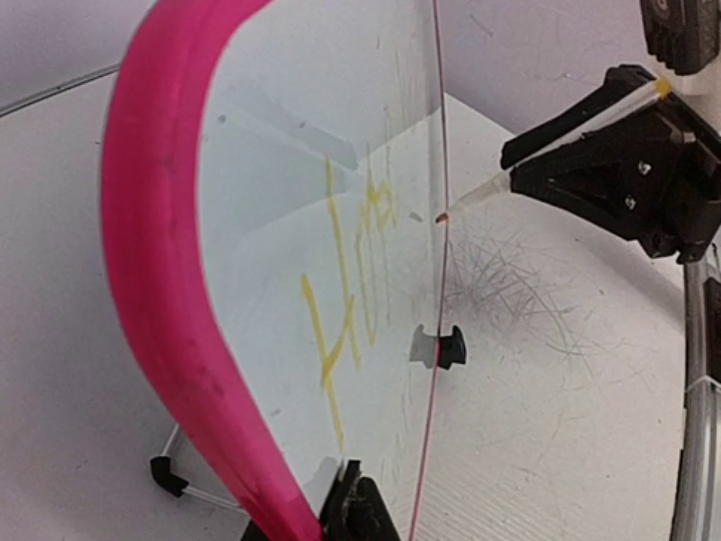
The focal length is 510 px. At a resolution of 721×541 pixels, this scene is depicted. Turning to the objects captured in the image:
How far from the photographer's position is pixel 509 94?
2.337 feet

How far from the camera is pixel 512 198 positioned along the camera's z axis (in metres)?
0.58

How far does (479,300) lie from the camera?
43.8 centimetres

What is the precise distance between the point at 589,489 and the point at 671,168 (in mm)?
254

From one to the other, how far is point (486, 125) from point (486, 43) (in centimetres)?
13.1

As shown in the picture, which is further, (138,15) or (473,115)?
(473,115)

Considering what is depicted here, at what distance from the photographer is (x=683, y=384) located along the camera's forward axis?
45.9 centimetres

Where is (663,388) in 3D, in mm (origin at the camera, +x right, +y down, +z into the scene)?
(308, 122, 443)

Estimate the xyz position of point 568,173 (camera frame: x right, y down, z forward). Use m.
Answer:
(0.100, -0.045, 0.226)

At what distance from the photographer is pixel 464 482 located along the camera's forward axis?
12.43 inches

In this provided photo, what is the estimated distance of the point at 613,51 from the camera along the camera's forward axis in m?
0.60

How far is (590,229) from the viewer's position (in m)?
0.60

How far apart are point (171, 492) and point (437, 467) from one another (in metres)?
0.17

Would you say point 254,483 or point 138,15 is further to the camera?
point 138,15

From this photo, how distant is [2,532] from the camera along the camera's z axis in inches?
7.66

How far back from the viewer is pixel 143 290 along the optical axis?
1.43 inches

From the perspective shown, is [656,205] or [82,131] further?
[82,131]

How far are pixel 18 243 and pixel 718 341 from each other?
0.71 metres

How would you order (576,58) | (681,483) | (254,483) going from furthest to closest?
1. (576,58)
2. (681,483)
3. (254,483)

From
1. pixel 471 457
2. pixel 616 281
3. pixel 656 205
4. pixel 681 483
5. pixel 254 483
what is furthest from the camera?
pixel 616 281

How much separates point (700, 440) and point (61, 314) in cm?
55.4

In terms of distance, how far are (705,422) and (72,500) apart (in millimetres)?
535

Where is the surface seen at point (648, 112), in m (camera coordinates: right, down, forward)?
(0.137, -0.072, 0.204)
